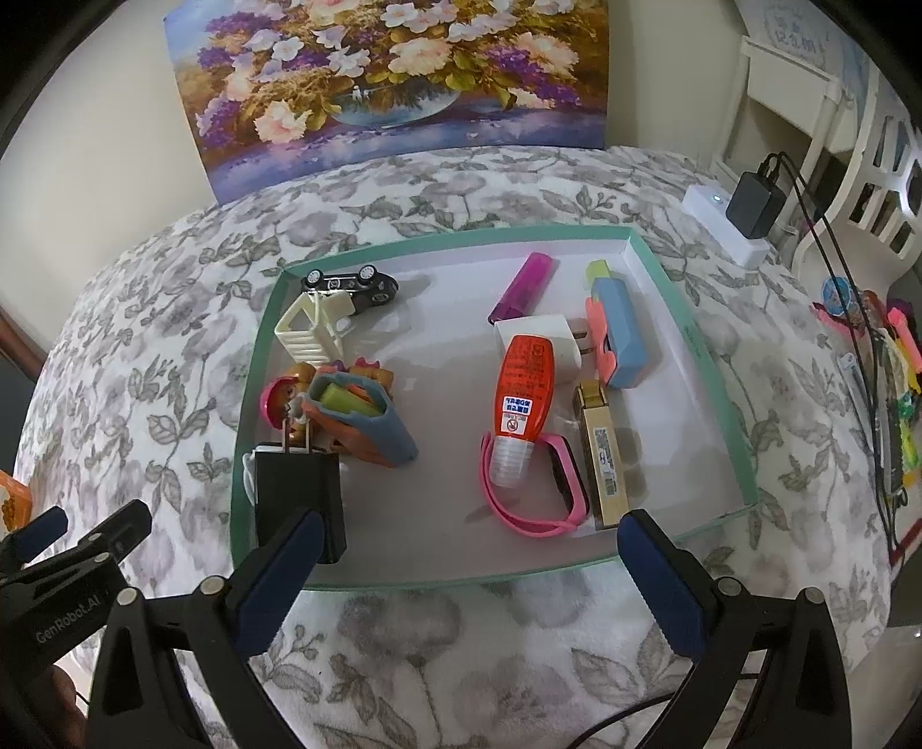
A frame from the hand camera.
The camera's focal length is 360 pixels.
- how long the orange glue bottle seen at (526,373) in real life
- 76 mm
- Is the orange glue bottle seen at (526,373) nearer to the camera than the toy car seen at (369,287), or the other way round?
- the orange glue bottle
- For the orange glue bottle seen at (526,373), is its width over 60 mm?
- no
